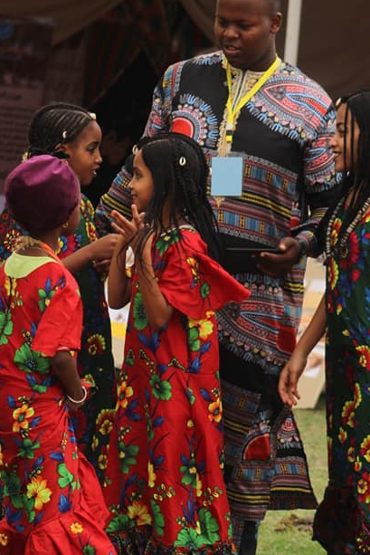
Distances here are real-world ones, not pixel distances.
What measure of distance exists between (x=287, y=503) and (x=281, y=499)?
23mm

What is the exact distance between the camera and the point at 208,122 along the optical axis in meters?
6.89

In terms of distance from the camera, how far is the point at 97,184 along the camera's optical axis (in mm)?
19503

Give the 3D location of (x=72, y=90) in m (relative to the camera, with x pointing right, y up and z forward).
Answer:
(-1.00, 1.67, 19.47)

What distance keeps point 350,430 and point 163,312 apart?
2.33 feet

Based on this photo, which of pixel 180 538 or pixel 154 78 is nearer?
pixel 180 538

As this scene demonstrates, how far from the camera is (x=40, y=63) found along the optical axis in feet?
61.6

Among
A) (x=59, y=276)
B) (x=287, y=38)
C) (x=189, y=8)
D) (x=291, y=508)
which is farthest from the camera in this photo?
(x=189, y=8)

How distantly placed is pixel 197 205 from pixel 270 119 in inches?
20.0

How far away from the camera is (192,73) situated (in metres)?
7.06

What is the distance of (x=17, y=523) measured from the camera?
235 inches

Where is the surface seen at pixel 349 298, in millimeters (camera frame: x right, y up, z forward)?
(487, -62, 6445)

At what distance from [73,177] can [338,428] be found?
1.19 metres

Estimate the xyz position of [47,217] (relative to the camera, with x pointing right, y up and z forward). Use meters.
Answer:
(-0.37, 0.16, 5.94)

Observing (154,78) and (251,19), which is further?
(154,78)

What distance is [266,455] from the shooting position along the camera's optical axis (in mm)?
6867

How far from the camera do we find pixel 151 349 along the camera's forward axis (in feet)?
20.8

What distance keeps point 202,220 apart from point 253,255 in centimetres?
36

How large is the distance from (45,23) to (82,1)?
0.38 metres

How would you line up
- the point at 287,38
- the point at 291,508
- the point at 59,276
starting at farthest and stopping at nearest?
the point at 287,38
the point at 291,508
the point at 59,276

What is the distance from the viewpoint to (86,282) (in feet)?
22.5

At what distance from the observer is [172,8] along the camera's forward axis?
18.7 m
